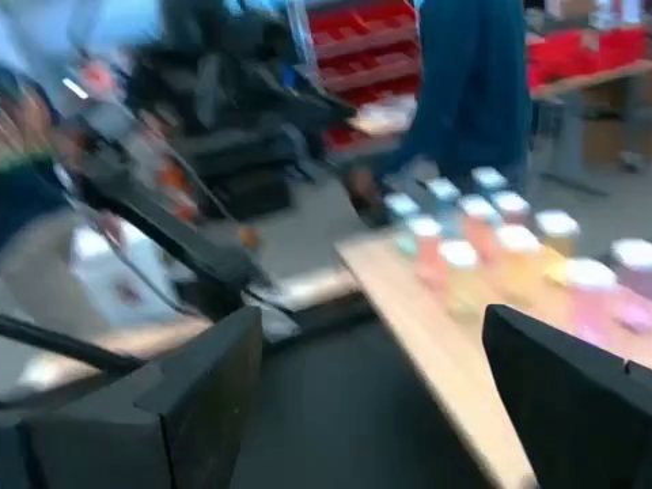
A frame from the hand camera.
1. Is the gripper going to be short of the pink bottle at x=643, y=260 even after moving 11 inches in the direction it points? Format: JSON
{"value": false}
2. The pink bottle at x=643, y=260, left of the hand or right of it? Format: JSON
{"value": "right"}
